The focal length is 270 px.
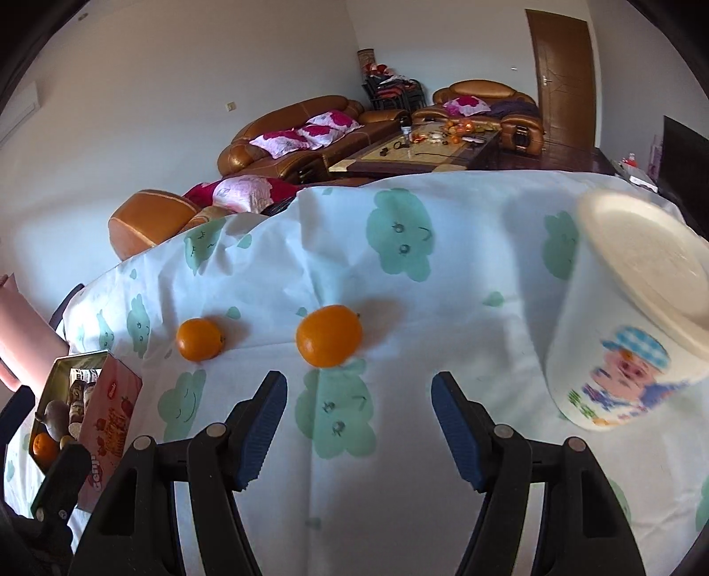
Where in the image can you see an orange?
[44, 445]

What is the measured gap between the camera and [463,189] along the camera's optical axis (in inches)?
6.55

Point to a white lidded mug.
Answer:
[629,328]

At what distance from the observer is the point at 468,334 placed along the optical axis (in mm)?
156

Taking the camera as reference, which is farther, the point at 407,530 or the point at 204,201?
the point at 204,201

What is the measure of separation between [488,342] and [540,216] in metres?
0.097

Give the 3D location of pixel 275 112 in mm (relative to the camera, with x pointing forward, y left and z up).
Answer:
(2182, 836, 1975)

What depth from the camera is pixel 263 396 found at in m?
0.094

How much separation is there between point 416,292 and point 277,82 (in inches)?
130.31

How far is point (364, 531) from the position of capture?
3.72 inches

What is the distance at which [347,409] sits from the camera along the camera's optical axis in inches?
5.58

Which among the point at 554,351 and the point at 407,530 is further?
the point at 554,351

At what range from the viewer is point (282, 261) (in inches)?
7.30

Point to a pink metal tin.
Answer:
(111, 412)

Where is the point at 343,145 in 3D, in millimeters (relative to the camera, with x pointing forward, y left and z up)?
(2085, 121, 1399)

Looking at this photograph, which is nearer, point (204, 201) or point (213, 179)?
point (204, 201)

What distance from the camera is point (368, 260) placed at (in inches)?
6.98

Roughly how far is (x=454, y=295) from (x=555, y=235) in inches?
3.42

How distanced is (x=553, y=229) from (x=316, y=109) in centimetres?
318.0

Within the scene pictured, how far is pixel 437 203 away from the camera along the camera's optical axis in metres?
0.166
